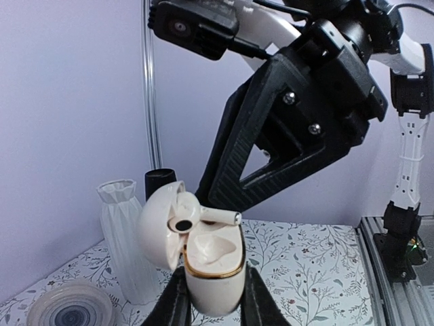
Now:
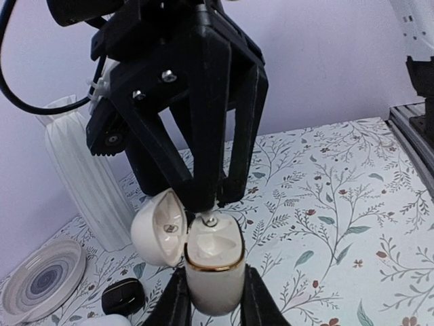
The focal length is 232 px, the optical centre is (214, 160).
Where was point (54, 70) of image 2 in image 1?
[88, 112]
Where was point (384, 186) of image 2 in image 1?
[342, 290]
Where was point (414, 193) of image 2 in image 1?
[361, 299]
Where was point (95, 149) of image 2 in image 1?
moved
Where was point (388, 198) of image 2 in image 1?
[343, 300]
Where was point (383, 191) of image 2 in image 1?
[341, 294]
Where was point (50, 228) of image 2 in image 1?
[58, 261]
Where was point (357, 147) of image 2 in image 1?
[330, 253]
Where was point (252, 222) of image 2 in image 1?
hidden
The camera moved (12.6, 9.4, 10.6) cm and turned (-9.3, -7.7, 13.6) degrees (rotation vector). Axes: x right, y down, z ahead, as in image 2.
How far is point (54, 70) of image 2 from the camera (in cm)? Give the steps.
Same point in image 1: (88, 112)
Lens distortion: too large to triangulate
Depth by eye ≈ 49.4 cm
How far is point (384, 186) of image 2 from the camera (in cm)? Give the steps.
Same point in image 1: (342, 290)
Lens distortion: too large to triangulate
Depth by eye ≈ 24.6 cm
